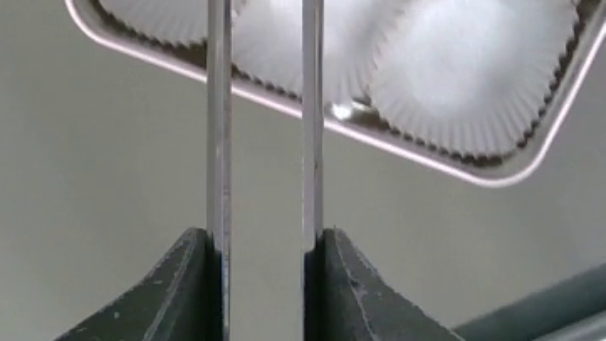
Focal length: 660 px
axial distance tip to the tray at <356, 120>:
9.3 cm.
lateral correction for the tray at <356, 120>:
Right.
